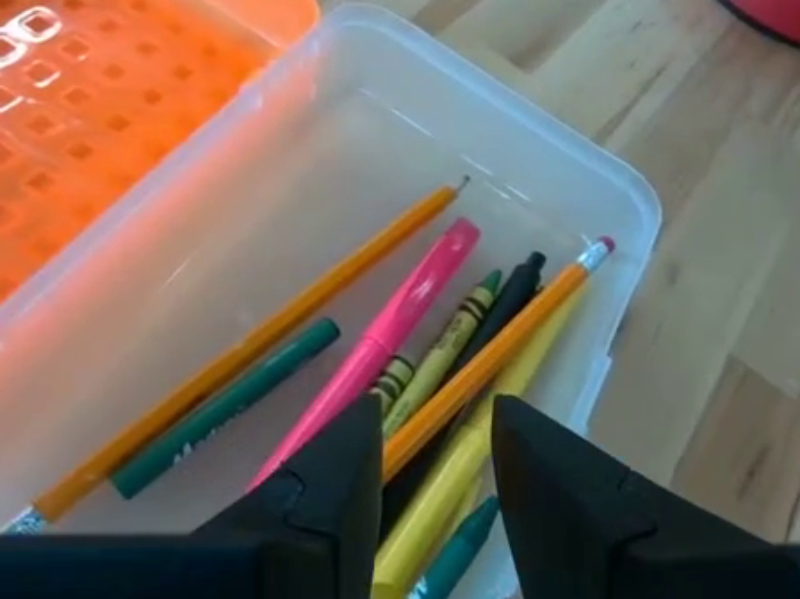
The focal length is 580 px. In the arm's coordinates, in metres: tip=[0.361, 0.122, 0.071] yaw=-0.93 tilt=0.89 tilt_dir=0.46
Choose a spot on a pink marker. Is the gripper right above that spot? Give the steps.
Pink marker: at (392, 336)
Spot straight below the gripper: (376, 509)
Offset right in the picture: about 0.001 m
Offset up in the picture: about 0.049 m
Picture right, in the arm's axes = (cos(yaw), sin(yaw)) = (cos(-0.93), sin(-0.93)) = (0.598, -0.802)
Picture up, in the arm's axes = (-sin(yaw), cos(yaw)) = (0.802, 0.598)
Move = offset right * picture right + offset up * picture up = 0.001 * (0.598, -0.802) + 0.049 * (0.802, 0.598) = (0.040, 0.029) m
New position = tip + move = (0.361, 0.122) + (0.040, 0.029) = (0.401, 0.151) m
Length of the move = sqrt(0.040^2 + 0.029^2) = 0.049 m
Lined up (within 0.02 m)? 0.049 >= 0.02, so no
